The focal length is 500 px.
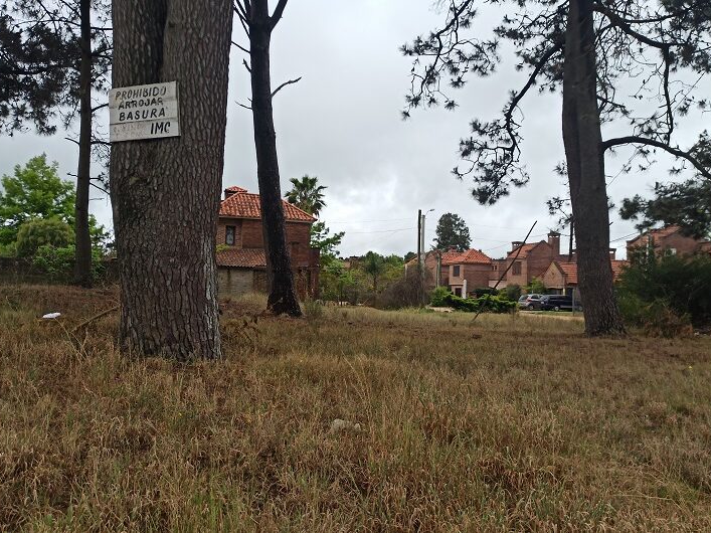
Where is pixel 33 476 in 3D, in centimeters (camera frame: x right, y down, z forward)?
(-121, 79, 183)

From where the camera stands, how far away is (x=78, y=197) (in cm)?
1238

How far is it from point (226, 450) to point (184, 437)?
0.26m

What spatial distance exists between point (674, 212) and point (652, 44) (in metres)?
3.95

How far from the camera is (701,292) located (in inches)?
557

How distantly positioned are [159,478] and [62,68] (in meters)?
12.9

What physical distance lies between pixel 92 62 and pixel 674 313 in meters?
15.3

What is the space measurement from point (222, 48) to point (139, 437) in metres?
3.21

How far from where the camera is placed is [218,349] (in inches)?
156

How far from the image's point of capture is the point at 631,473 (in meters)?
2.32

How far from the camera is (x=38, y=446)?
6.54ft

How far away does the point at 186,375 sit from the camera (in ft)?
10.9

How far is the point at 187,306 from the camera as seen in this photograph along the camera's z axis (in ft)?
12.3

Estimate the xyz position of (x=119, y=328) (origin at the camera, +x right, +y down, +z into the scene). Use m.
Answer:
(-1.99, 0.52, 4.15)

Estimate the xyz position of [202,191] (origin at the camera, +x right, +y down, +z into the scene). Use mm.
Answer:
(-1191, -582, 3851)

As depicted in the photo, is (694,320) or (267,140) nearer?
(267,140)

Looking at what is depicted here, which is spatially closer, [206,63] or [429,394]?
[429,394]

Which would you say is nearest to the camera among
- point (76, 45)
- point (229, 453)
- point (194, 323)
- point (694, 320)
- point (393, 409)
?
point (229, 453)

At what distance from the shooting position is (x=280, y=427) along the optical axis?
248cm

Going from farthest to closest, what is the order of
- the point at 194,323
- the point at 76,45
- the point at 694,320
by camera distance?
the point at 694,320
the point at 76,45
the point at 194,323

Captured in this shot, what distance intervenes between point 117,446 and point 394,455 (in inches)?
47.3

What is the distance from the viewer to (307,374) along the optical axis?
3.68 metres

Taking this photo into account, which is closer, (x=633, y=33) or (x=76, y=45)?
(x=633, y=33)
